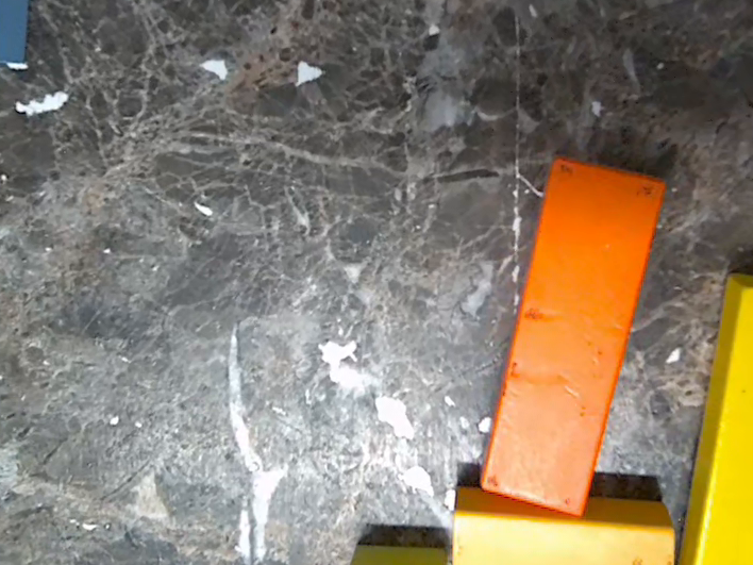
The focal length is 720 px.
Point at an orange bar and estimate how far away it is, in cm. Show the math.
Position in the image: (601, 208)
Edge pixels: (531, 502), (610, 169)
Span in pixels = √((610 − 531)² + (502 − 169)²) = 342 px
Real span ≈ 8.8 cm
Depth = focal length × real span / span in pixels = 720 × 8.8 / 342 = 18.5 cm
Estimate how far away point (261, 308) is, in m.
0.221
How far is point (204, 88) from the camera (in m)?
0.216
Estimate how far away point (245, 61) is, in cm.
21.3
